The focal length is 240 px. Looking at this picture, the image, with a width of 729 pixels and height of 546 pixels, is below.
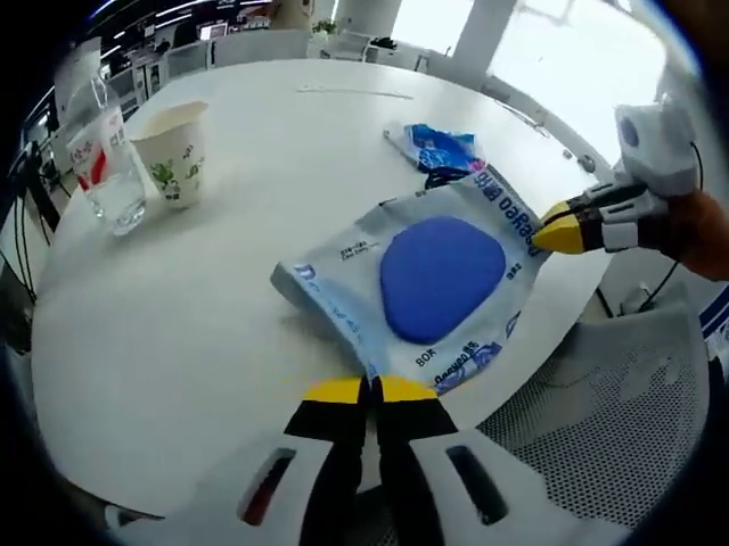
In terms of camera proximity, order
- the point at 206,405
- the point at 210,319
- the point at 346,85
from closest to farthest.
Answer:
1. the point at 206,405
2. the point at 210,319
3. the point at 346,85

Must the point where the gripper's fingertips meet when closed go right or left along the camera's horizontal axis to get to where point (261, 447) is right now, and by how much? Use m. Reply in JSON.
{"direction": "left", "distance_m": 0.031}

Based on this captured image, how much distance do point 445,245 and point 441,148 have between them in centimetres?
20.8

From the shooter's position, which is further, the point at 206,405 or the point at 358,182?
the point at 358,182

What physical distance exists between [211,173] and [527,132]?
1.128 meters

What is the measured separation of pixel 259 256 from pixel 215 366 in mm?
81

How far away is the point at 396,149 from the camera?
0.285 metres

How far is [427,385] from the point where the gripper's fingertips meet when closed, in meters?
0.039

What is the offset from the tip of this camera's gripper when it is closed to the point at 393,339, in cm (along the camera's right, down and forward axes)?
(1.5, -1.1, 1.2)

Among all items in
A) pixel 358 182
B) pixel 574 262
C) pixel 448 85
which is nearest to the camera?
pixel 358 182

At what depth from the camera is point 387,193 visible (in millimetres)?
224

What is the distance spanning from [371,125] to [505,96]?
2.660 m

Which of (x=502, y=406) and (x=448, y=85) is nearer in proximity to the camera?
(x=502, y=406)

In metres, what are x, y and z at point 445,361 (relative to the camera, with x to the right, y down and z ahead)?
(0.046, 0.056, 0.138)

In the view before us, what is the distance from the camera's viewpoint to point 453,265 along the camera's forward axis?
0.532ft

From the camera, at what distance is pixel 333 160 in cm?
23.9

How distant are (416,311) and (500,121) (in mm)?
894

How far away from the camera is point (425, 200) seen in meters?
0.183

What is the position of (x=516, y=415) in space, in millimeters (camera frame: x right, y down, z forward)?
(106, 106, 129)

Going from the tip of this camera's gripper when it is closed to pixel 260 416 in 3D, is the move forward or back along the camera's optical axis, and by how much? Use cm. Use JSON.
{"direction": "back", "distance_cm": 2.1}

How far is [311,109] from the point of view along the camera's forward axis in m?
0.318

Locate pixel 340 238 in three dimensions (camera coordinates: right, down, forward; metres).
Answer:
(-0.020, -0.021, 0.155)

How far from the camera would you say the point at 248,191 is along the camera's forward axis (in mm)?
189

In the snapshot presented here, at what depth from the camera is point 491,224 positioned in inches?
7.31

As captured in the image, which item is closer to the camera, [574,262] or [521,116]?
[574,262]

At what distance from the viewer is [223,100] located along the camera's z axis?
316 mm

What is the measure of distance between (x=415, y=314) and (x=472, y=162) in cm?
27.3
